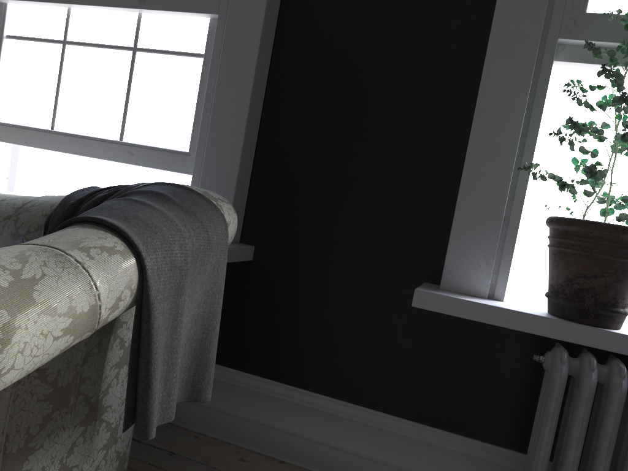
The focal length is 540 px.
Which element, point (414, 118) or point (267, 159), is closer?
point (414, 118)

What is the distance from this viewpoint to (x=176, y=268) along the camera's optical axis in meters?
1.21

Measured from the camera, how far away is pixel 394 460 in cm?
229

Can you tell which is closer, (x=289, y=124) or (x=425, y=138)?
(x=425, y=138)

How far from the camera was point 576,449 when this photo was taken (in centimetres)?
173

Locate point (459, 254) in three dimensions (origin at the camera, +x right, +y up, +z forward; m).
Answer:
(0.56, -0.03, 2.08)

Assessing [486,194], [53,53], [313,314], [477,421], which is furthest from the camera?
[53,53]

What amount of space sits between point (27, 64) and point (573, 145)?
8.72 feet

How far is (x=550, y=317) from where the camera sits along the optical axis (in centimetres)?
184

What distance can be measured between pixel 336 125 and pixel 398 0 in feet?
1.87

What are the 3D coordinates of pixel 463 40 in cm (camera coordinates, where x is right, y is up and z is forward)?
(61, 83, 220)

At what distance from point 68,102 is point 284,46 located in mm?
1183

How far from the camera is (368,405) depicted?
2.34 m

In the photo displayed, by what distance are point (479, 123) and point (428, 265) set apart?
0.60 m

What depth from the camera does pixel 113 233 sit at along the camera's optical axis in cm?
112

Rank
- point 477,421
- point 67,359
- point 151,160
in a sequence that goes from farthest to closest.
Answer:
1. point 151,160
2. point 477,421
3. point 67,359

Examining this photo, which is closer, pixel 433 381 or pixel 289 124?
pixel 433 381

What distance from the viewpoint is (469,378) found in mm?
2210

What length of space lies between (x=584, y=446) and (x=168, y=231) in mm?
1626

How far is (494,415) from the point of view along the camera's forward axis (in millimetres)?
2183

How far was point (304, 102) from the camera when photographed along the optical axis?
7.91ft

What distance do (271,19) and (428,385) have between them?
171 cm

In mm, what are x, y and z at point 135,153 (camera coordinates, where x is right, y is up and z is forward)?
(-858, 447, 2620)
